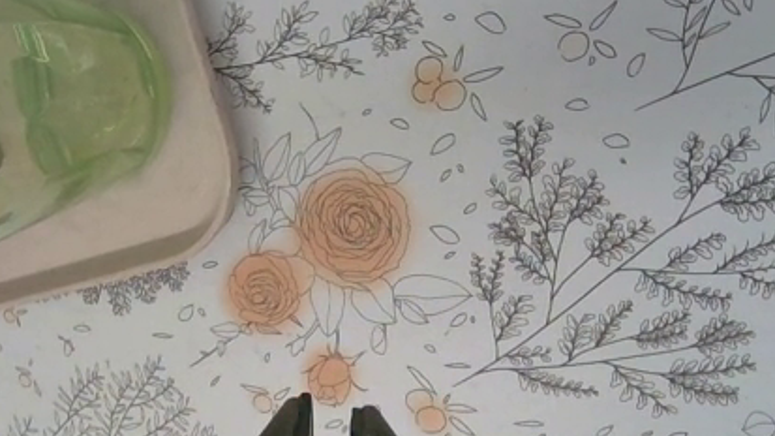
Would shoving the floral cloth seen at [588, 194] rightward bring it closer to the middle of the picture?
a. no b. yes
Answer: a.
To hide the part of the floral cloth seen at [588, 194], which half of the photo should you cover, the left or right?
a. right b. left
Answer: a.
